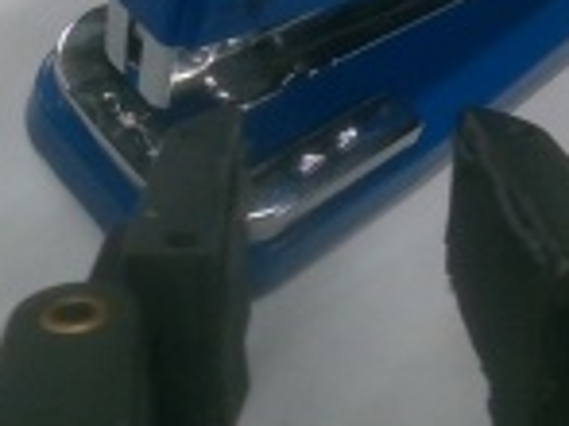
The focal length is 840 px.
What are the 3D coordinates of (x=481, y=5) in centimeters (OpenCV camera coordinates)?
(4.0, -4.2, 16.7)

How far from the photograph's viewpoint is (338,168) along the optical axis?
0.136 metres

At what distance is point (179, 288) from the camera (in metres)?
0.074

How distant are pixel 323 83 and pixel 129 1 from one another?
44mm

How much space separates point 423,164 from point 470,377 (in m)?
0.038

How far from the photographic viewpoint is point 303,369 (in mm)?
133

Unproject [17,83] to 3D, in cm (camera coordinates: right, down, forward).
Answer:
(-5.0, -2.4, 15.4)

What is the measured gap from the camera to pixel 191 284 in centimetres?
7.4

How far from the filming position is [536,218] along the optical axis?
3.13 inches

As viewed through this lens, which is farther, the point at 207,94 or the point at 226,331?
the point at 207,94

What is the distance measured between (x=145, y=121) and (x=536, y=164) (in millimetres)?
64

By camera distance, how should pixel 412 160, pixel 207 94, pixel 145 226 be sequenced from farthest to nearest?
pixel 412 160, pixel 207 94, pixel 145 226

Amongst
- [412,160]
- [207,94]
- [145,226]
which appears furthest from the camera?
[412,160]

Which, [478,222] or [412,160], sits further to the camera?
[412,160]

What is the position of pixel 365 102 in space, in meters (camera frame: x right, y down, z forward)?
(0.014, -0.019, 0.143)

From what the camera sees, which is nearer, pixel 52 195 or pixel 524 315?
pixel 524 315

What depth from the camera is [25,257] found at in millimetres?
135

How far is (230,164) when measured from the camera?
0.089 m

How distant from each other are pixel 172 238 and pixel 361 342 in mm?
68

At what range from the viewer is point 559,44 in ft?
0.569

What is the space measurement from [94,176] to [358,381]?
5.3cm

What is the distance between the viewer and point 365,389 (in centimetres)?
13.3

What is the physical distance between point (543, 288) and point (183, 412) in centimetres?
3.4
